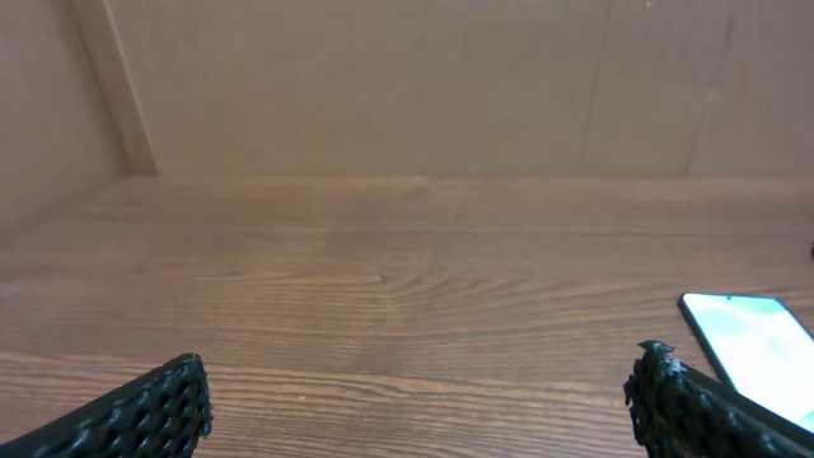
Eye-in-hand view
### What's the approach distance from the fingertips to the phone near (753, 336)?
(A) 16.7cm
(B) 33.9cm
(A) 16.7cm

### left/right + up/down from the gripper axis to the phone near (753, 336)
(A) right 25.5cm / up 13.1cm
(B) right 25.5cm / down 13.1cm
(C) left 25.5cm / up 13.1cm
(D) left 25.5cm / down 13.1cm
(B) right 25.5cm / down 13.1cm

